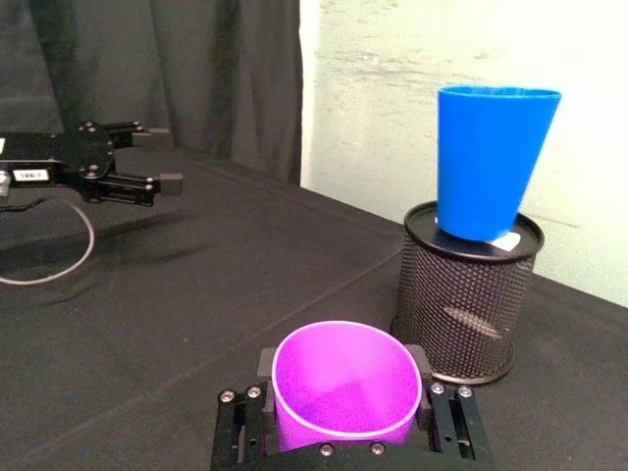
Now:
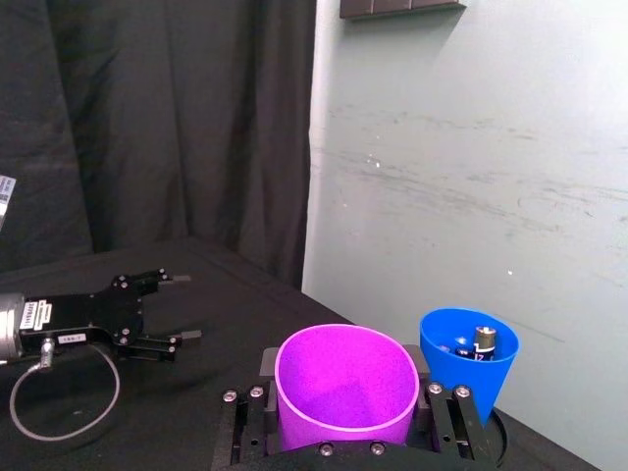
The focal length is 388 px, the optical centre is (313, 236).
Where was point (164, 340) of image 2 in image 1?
[139, 179]
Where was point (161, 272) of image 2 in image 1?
[135, 124]
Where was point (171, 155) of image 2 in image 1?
[149, 53]
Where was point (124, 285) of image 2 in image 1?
[91, 129]
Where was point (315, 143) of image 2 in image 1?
[307, 46]
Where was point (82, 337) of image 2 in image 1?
[43, 174]
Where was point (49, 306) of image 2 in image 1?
[2, 140]
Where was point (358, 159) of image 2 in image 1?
[354, 57]
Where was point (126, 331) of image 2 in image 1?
[94, 167]
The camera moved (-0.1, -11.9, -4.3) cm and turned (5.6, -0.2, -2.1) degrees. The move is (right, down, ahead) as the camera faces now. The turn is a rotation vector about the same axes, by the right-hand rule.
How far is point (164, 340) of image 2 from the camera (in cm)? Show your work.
Same point in image 1: (139, 179)
Lens distortion: small
Without the rotation = (139, 179) rotated by (-5.6, 0.2, 2.1) degrees = (144, 211)
Disparity in y = 211 - 340 = -129 px
Pixels from centre = 211 - 236 = -25 px
Depth = (focal length * move down - pixels from centre * move ahead) / disparity = (388 * (-11.9) - (-25) * (-4.3)) / (-129) = (-4617.2 - 107.5) / (-129) = -4724.7 / (-129) = 36.6 cm
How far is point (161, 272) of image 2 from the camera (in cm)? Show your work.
Same point in image 1: (135, 124)
Lens distortion: small
Without the rotation = (135, 124) rotated by (-5.6, 0.2, 2.1) degrees = (144, 158)
Disparity in y = 158 - 272 = -114 px
Pixels from centre = 158 - 236 = -78 px
Depth = (focal length * move down - pixels from centre * move ahead) / disparity = (388 * (-11.9) - (-78) * (-4.3)) / (-114) = (-4617.2 - 335.4) / (-114) = -4952.6 / (-114) = 43.4 cm
